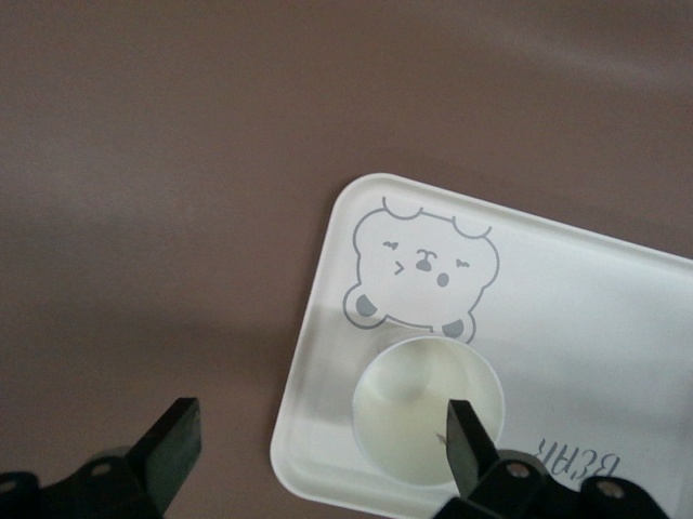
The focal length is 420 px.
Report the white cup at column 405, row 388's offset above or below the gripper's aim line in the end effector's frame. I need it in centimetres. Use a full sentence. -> The up/down offset of the white cup at column 405, row 388 from the tool axis, in the gripper's own frame, is 3.3 centimetres down.
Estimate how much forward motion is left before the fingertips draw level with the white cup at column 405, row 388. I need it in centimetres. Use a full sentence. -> The approach-axis offset between the TCP and the white cup at column 405, row 388 is 12.0 centimetres.
